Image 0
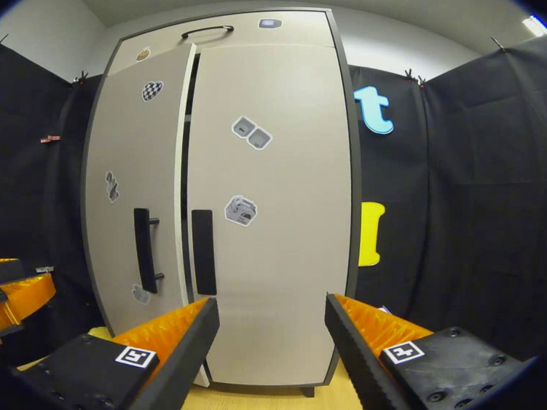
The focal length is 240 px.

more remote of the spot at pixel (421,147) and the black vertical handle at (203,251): the spot at pixel (421,147)
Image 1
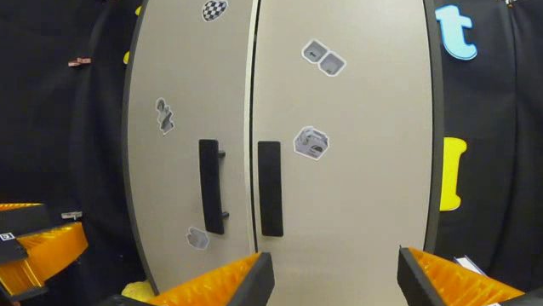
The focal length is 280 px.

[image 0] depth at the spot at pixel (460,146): 0.77 m
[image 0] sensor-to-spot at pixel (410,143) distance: 0.97 m
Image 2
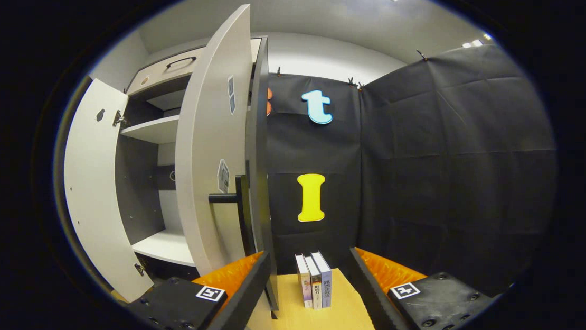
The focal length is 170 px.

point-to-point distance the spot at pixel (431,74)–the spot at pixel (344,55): 1.08 m
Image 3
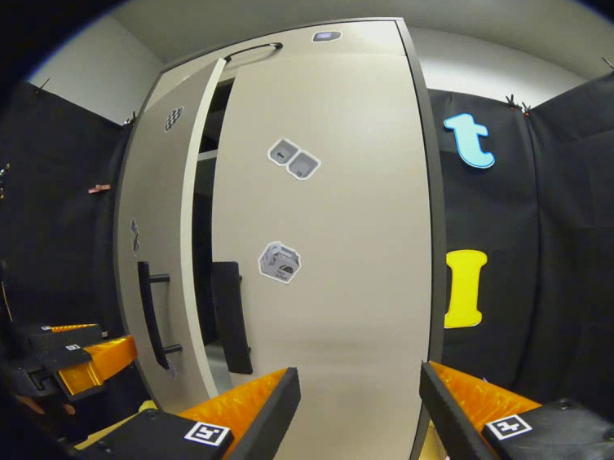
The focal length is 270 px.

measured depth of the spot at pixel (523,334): 0.71 m
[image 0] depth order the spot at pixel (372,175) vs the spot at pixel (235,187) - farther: the spot at pixel (372,175)
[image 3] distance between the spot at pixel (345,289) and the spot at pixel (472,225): 0.79 m
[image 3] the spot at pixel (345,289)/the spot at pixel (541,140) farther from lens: the spot at pixel (541,140)
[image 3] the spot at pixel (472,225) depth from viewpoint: 0.81 m
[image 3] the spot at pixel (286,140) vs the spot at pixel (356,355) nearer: the spot at pixel (356,355)
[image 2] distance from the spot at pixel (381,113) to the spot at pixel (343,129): 0.29 m
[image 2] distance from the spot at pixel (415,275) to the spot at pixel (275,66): 1.39 m
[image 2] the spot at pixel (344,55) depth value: 1.32 m
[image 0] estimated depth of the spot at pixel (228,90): 0.31 m
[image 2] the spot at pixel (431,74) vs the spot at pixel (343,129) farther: the spot at pixel (343,129)
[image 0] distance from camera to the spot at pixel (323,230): 0.33 m
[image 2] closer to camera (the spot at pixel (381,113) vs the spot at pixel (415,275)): the spot at pixel (415,275)
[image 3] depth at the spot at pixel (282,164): 0.28 m
